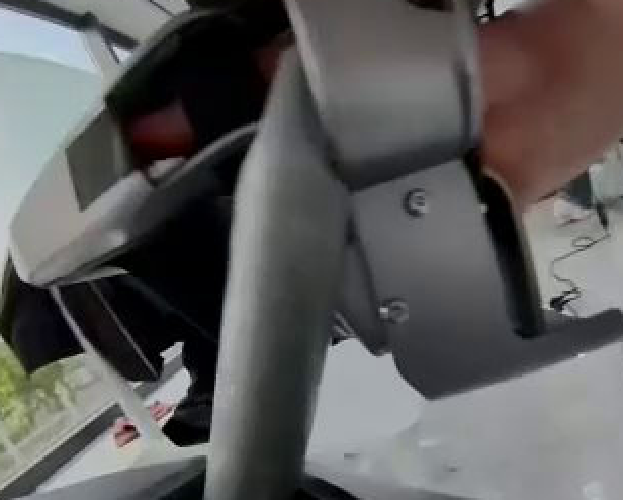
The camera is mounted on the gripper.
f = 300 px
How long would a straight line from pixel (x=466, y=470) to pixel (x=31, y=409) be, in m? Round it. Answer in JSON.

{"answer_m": 1.16}

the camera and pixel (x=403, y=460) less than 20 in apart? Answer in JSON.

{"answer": false}

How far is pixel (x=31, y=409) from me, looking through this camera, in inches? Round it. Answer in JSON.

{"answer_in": 22}

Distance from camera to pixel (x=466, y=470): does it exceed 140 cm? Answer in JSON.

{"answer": false}

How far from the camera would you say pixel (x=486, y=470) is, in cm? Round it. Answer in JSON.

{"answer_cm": 55}

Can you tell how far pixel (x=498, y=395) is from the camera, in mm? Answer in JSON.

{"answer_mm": 762}

